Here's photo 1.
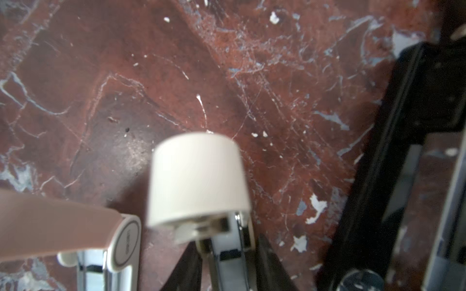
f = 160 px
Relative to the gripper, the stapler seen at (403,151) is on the right.
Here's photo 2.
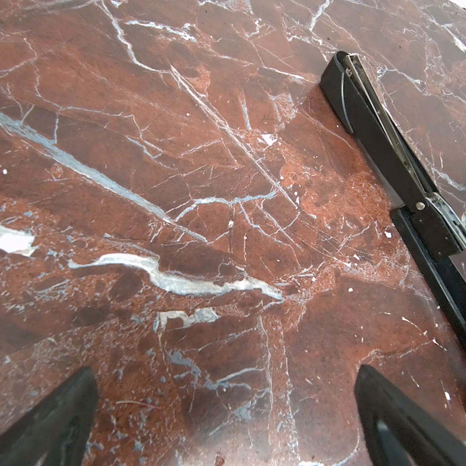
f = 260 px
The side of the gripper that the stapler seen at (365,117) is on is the right.
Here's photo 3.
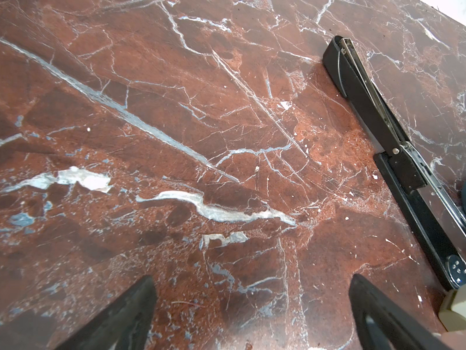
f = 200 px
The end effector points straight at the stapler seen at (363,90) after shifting 12.9 centimetres right and 6.7 centimetres up.
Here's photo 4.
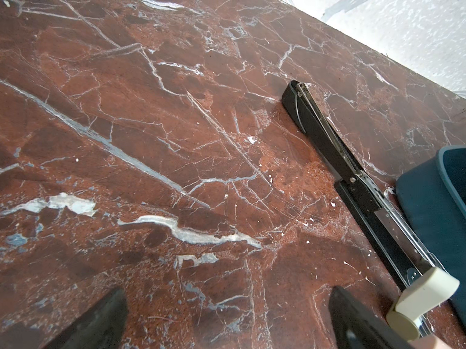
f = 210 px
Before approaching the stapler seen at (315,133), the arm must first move 11.8 centimetres right and 2.1 centimetres up.
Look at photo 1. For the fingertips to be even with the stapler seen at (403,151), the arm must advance 1.4 centimetres.
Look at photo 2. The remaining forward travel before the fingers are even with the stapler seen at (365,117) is 17.8 centimetres.
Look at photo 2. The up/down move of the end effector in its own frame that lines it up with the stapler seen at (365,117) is 6.9 centimetres up.
